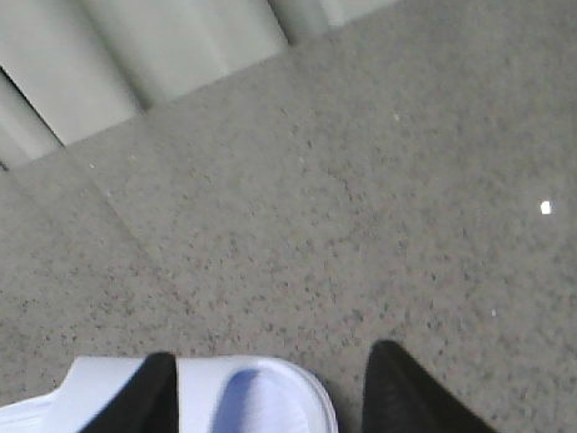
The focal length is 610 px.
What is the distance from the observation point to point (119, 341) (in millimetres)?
379

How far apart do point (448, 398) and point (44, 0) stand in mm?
587

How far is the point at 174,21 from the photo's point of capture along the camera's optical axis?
60.2 centimetres

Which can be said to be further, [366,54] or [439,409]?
[366,54]

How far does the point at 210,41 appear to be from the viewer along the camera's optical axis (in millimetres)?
607

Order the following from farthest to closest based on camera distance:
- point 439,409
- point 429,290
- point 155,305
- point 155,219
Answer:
point 155,219
point 155,305
point 429,290
point 439,409

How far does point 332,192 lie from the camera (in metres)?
0.400

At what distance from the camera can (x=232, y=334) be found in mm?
342

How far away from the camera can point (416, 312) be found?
30.2 centimetres

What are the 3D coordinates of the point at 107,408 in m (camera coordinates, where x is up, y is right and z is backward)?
(-0.029, -0.027, -0.091)

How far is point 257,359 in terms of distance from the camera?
0.281m

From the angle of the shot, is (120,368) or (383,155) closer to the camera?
(120,368)

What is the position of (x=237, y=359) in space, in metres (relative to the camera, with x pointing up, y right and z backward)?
(-0.066, -0.024, -0.282)

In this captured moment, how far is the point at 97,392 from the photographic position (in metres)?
0.273

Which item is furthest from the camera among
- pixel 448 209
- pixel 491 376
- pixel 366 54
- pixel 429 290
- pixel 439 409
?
pixel 366 54

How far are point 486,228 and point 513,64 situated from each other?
0.154 metres

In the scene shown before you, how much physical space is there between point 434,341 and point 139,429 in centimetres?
22.2

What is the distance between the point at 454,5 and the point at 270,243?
27.9 cm

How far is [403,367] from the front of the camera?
0.331 ft

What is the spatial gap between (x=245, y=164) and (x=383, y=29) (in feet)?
0.606

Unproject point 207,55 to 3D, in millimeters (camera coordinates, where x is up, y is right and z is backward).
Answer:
(162, -82, -619)

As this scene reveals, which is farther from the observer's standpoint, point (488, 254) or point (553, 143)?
point (553, 143)

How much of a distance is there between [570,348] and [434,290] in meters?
0.068
